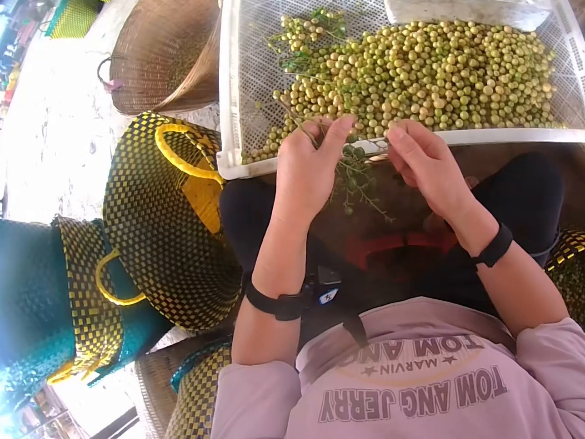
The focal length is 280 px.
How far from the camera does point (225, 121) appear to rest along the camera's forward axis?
22.01 inches

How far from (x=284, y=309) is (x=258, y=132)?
39.8 cm

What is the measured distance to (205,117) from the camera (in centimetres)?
122.5

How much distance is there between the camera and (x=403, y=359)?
221 millimetres

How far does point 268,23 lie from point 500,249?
661 millimetres

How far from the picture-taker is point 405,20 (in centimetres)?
42.2

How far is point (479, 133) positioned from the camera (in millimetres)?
385

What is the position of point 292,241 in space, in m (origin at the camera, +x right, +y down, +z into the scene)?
(0.000, 0.022, 0.283)

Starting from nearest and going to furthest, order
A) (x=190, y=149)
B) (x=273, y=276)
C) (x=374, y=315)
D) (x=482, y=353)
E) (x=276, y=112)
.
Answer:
(x=482, y=353) → (x=273, y=276) → (x=374, y=315) → (x=276, y=112) → (x=190, y=149)

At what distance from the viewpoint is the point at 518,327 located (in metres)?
0.248

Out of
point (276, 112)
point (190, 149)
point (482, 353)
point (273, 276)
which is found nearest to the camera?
point (482, 353)

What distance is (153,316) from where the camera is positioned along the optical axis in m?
0.939

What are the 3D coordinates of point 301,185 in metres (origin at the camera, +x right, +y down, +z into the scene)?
(0.008, -0.032, 0.271)

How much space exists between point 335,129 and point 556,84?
1.680 ft

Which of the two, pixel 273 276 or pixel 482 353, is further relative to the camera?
pixel 273 276

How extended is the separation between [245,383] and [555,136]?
2.061ft

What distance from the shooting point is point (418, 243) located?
0.769 m

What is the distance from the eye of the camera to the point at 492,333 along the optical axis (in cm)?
27.4

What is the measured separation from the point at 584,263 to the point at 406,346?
101.1 cm

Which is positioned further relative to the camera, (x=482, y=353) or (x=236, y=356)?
(x=236, y=356)

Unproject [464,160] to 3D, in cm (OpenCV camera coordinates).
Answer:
(58.7, -21.7, 82.5)

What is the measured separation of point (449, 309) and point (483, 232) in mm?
134

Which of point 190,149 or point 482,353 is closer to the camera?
point 482,353
